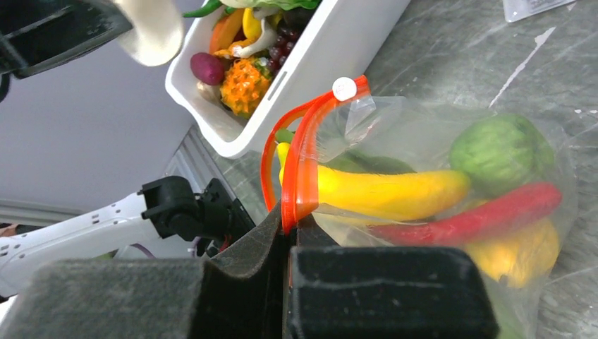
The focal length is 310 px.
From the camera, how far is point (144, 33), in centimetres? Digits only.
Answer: 20.1
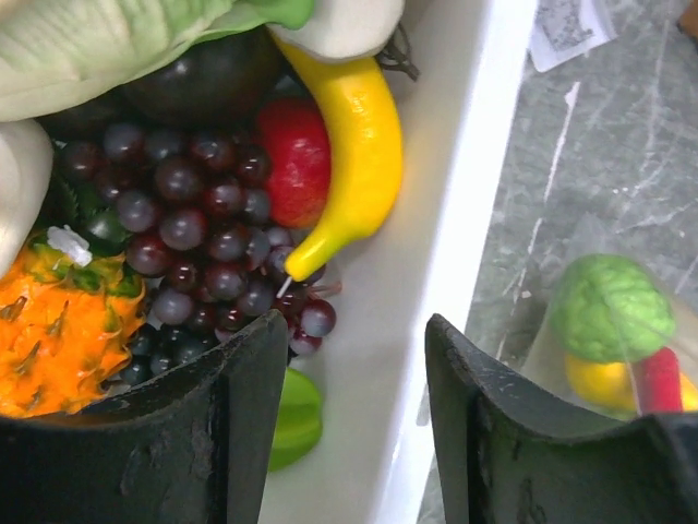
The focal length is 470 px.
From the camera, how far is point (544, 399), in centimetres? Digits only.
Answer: 8.0
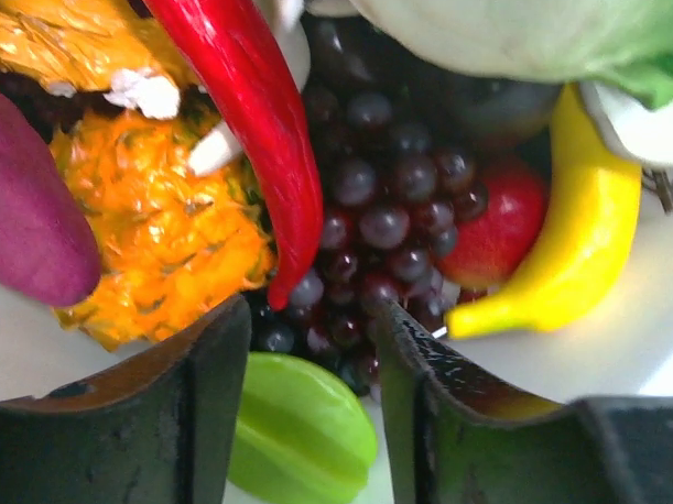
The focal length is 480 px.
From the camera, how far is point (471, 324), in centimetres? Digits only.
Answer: 20.0
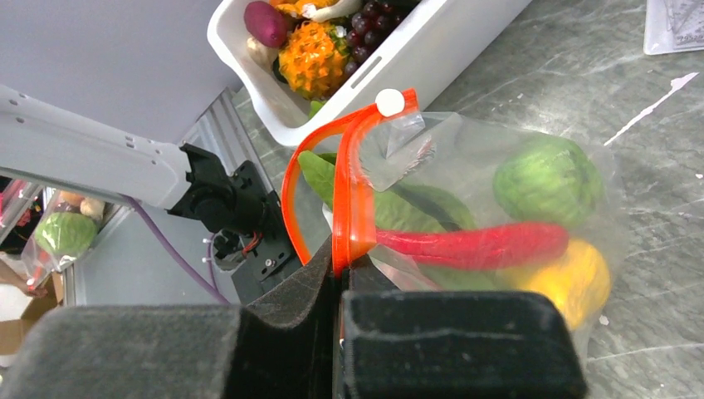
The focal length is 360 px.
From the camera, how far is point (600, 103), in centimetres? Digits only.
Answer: 35.5
